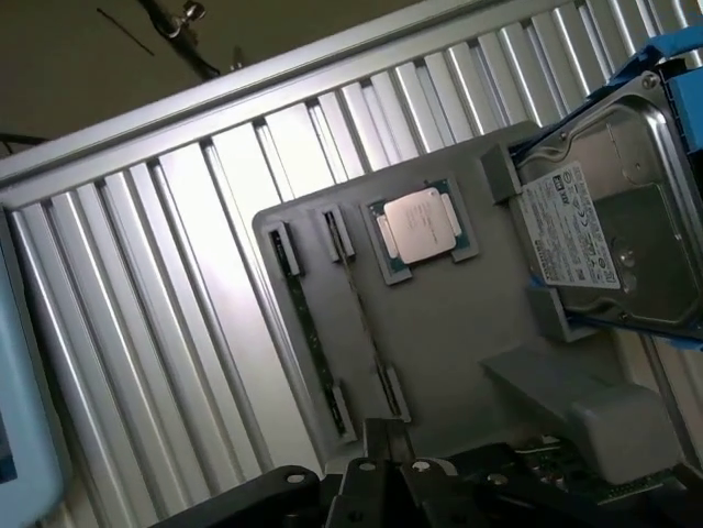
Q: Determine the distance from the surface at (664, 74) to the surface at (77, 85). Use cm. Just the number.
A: 133.4
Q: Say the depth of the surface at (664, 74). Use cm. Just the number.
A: 14.4
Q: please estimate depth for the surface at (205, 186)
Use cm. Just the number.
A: 30.0
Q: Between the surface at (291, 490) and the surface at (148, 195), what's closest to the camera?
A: surface at (291, 490)
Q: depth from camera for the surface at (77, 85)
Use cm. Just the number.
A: 111.4
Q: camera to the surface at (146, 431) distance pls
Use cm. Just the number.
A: 29.8
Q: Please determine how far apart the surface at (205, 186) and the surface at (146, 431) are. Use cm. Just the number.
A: 17.5
